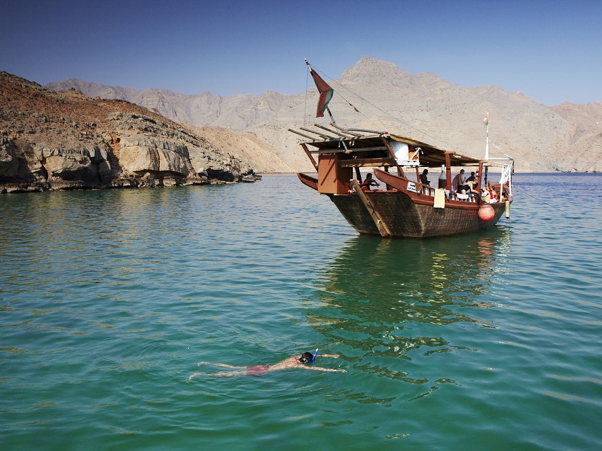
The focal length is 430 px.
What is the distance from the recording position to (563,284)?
10.6m

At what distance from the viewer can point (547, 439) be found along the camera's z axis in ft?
15.0

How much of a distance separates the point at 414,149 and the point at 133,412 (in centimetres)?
1294

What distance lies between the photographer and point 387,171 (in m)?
16.4

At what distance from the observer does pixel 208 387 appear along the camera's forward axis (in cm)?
583

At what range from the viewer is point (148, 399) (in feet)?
18.1

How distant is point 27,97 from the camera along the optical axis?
57.2 metres

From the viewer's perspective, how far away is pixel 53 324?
8.13 metres

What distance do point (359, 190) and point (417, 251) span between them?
119 inches

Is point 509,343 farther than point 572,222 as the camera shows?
No

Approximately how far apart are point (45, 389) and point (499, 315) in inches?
308

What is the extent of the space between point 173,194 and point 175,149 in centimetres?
1553

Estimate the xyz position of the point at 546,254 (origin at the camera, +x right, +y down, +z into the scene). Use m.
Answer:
(8.37, 0.99, 14.45)

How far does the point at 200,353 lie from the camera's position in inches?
270

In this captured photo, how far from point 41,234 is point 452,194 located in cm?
1752

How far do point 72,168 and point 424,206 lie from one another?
124ft

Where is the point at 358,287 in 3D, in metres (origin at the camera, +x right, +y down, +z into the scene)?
(1.46, 1.56, 10.85)

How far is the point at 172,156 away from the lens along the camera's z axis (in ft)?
175

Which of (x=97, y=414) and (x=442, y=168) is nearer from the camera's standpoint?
(x=97, y=414)

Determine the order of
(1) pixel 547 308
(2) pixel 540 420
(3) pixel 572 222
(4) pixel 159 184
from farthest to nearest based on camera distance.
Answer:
(4) pixel 159 184
(3) pixel 572 222
(1) pixel 547 308
(2) pixel 540 420

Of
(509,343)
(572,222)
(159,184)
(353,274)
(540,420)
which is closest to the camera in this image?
(540,420)

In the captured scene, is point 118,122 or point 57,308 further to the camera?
point 118,122

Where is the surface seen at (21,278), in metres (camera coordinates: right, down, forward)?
(-7.23, 1.38, 11.31)
